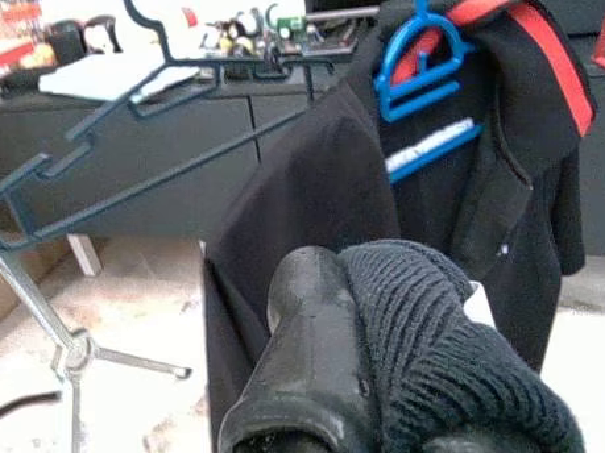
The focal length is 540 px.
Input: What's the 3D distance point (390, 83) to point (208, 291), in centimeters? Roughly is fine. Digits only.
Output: 18
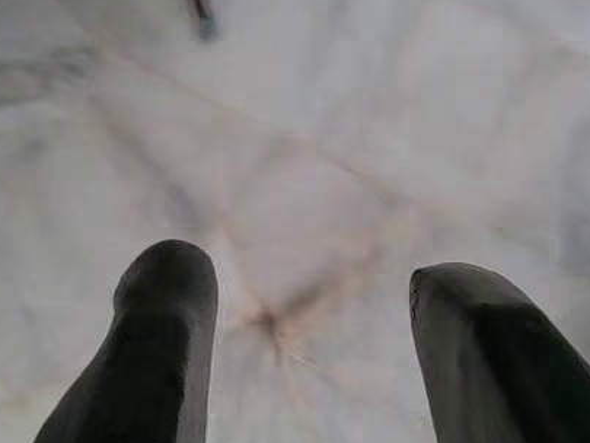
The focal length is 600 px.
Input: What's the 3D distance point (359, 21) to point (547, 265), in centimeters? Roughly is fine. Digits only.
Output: 39
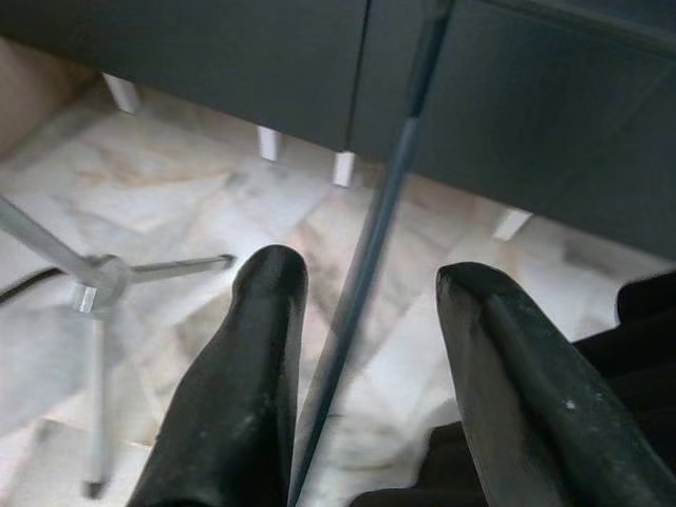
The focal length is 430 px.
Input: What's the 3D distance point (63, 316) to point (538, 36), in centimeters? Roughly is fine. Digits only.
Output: 89
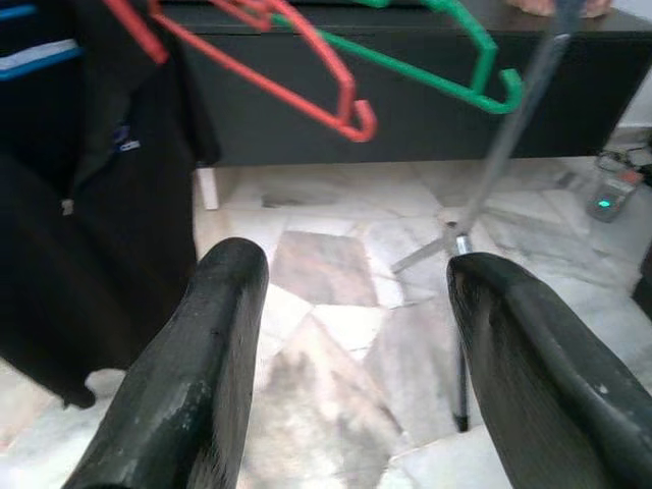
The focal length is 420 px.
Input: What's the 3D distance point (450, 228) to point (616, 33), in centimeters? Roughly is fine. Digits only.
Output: 63
